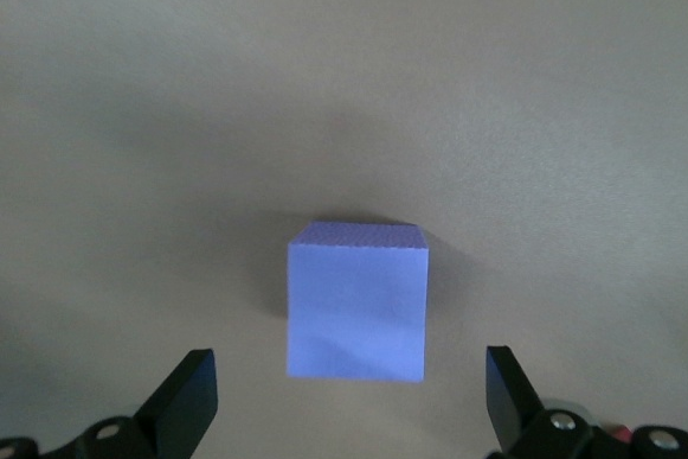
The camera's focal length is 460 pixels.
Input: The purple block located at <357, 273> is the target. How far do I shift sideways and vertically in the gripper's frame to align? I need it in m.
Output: 0.001 m to the right; 0.021 m up
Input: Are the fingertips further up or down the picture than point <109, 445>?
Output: up
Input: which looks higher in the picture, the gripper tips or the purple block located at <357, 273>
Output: the purple block located at <357, 273>
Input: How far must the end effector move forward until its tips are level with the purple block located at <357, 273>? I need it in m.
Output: 0.030 m
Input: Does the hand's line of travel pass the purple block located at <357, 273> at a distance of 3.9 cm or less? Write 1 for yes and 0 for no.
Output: 1
